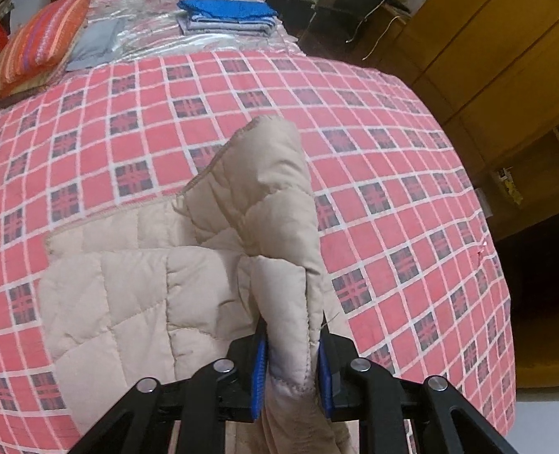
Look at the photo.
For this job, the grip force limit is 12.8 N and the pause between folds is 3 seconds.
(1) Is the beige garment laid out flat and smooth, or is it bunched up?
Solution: The beige garment is bunched up, with a raised fold running down its middle.
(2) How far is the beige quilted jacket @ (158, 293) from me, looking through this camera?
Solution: It's 158 mm away.
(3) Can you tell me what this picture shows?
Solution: A black gripper reaches over a rumpled beige garment lying on a pink and grey checked cover, with some folded blue fabric and an orange striped item near the top edge.
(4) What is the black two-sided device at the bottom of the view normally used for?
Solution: Gripping and picking things up
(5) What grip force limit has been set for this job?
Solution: 12.8 N
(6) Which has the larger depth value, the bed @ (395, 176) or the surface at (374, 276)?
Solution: The bed @ (395, 176) is further away.
